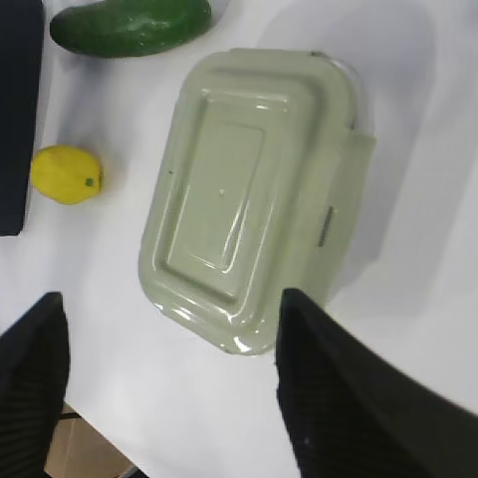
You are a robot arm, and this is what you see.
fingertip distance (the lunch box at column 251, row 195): 0.130 m
